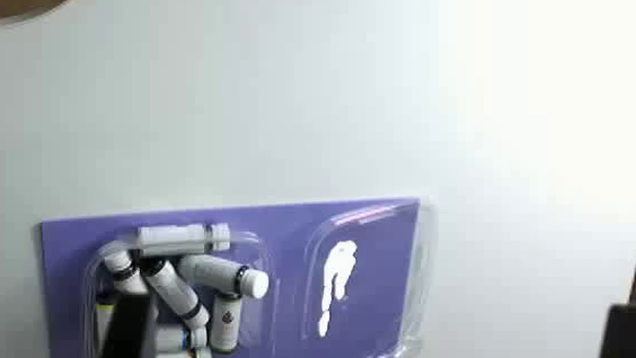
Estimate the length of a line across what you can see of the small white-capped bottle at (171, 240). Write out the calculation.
Actual size ≈ 7.6 cm
Opposite edges: (136, 242), (230, 237)
Size in pixels = √((230 − 136)² + (242 − 237)²) = 94 px
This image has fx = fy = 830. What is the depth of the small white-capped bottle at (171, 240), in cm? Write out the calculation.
Distance from the camera = focal length × actual size ÷ size in pixels = 830 × 7.6 ÷ 94 = 67.1 cm
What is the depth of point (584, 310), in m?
0.836
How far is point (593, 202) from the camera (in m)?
0.767
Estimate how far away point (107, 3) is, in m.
0.580
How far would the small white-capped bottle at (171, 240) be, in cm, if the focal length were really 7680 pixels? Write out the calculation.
Distance from the camera = focal length × actual size ÷ size in pixels = 7680 × 7.6 ÷ 94 = 620.9 cm
